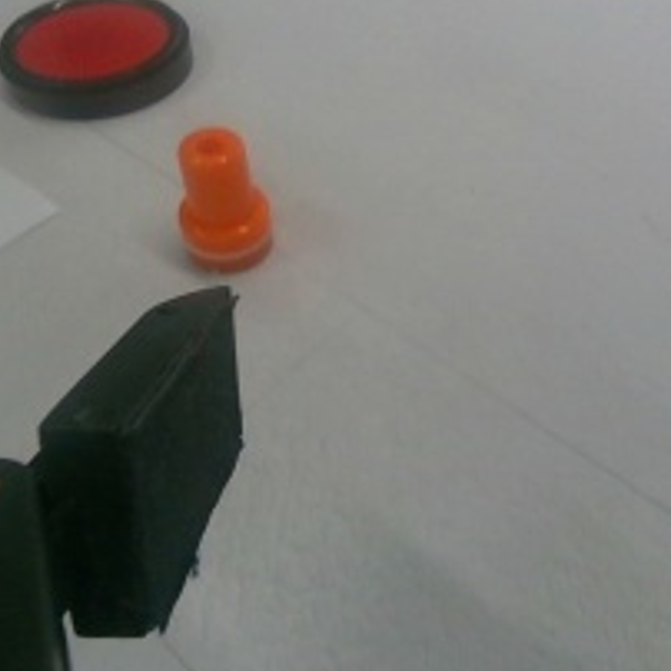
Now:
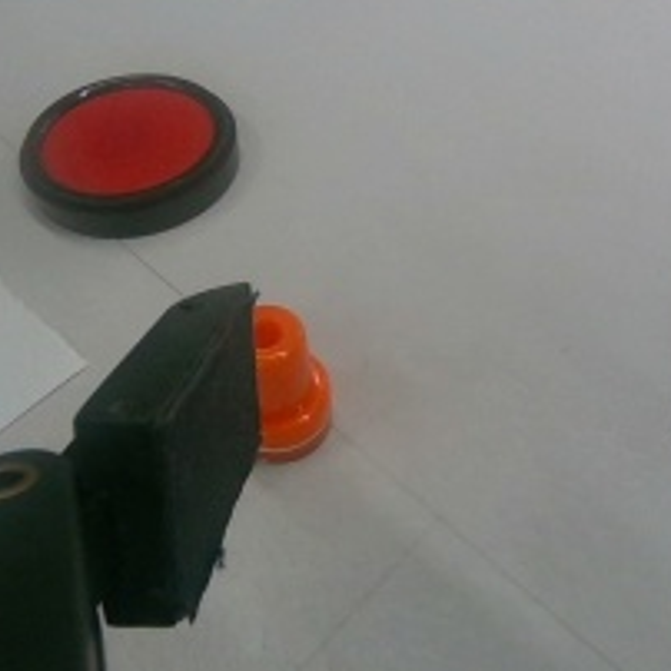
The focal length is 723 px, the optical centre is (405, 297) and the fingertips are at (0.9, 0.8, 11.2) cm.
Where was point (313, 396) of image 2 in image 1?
[254, 217]
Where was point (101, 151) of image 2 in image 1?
[69, 48]
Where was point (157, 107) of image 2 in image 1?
[119, 16]
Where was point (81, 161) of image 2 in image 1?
[51, 55]
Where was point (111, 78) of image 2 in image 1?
out of view
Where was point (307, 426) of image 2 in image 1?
[246, 238]
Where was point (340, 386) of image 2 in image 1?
[281, 217]
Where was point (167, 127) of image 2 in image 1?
[128, 30]
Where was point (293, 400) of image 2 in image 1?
[233, 218]
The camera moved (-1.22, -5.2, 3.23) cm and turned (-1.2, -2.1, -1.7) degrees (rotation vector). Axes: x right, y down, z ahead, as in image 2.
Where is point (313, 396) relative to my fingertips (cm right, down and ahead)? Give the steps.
Same point in image 1: (254, 217)
Lens distortion: small
With the camera's turn undone = (254, 217) rotated by (1.2, 2.1, 1.7) degrees = (284, 198)
Disparity in y = 198 - 396 = -198 px
Pixels from centre = 198 - 297 = -99 px
Depth = (focal length · move down - pixels from centre · move ahead) / disparity = (723 · (-5.2) - (-99) · 3.23) / (-198) = (-3759.6 - (-319.77)) / (-198) = -3439.83 / (-198) = 17.4 cm
Right of the camera = (x - centre x) · depth / focal length = (313 - 405) · 17.4 / 723 = -2.2 cm
Down from the camera = (y - centre y) · depth / focal length = (396 - 297) · 17.4 / 723 = 2.4 cm
From the fingertips = (right, down, depth) - fingertips = (-2.2, 2.4, 17.4) - (0.9, 0.8, 11.2) = (-3.1, 1.6, 6.2) cm
Between the fingers? no
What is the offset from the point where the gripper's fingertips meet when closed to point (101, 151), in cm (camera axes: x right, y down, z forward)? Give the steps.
Same point in image 1: (69, 48)
Lens distortion: small
With the camera's turn undone = (69, 48) rotated by (1.2, 2.1, 1.7) degrees = (106, 26)
Disparity in y = 26 - 151 = -125 px
Pixels from centre = 26 - 297 = -271 px
Depth = (focal length · move down - pixels from centre · move ahead) / disparity = (723 · (-5.2) - (-271) · 3.23) / (-125) = (-3759.6 - (-875.33)) / (-125) = -2884.27 / (-125) = 23.1 cm
Right of the camera = (x - centre x) · depth / focal length = (101 - 405) · 23.1 / 723 = -9.7 cm
Down from the camera = (y - centre y) · depth / focal length = (151 - 297) · 23.1 / 723 = -4.7 cm
From the fingertips = (right, down, depth) - fingertips = (-9.7, -4.7, 23.1) - (0.9, 0.8, 11.2) = (-10.6, -5.5, 11.9) cm
Between the fingers? no
